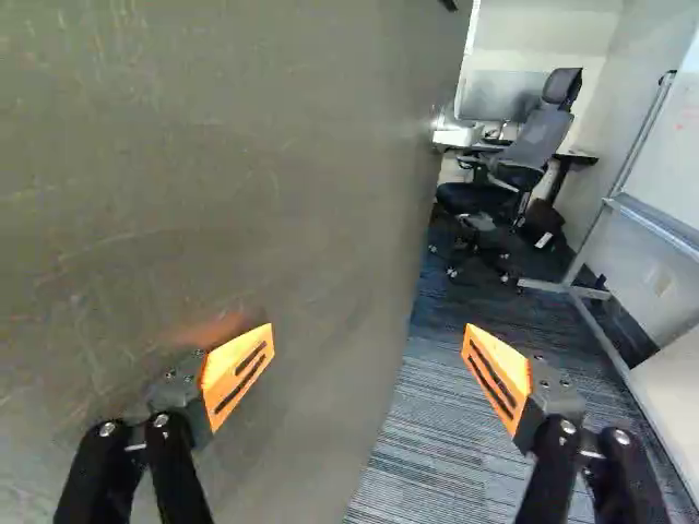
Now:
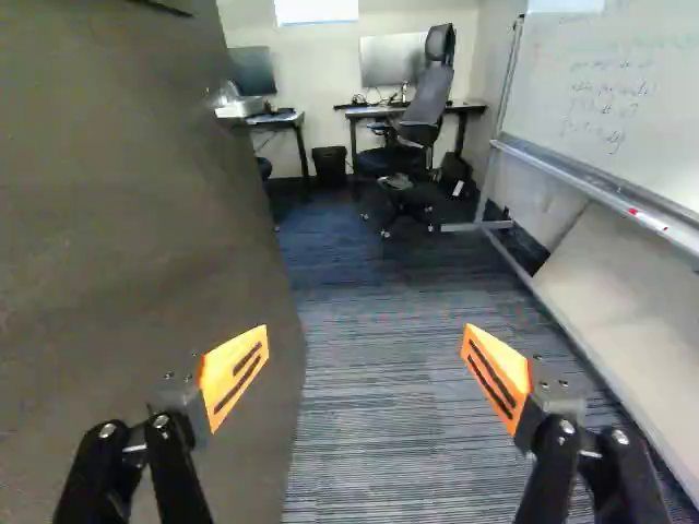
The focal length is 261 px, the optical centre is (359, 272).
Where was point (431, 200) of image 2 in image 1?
[510, 247]
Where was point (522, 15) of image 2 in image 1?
[673, 71]
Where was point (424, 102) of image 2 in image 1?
[529, 143]
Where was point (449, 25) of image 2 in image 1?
[579, 69]
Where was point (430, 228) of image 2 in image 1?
[505, 278]
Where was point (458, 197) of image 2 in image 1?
[541, 250]
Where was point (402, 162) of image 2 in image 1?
[490, 202]
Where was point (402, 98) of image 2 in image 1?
[499, 136]
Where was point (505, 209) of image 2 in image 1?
[600, 276]
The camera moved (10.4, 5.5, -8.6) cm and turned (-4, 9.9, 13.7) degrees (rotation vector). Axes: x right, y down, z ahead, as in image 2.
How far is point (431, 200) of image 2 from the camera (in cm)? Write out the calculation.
In image 1: (510, 247)
Lens distortion: small
Corrected for the turn = (510, 247) rotated by (4, -9.9, -13.7) degrees = (445, 203)
Parallax in x = 445 - 431 = 14 px
Pixels from centre = 445 - 359 = 86 px
Depth = (focal length * move right - pixels from centre * move ahead) / parallax = (261 * 10.4 - 86 * (-8.6)) / 14 = (2714.4 - (-739.6)) / 14 = 3454 / 14 = 246.7 cm
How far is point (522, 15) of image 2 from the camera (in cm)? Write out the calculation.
In image 1: (673, 71)
Lens distortion: too large to triangulate
Depth by eye ~ 125.6 cm
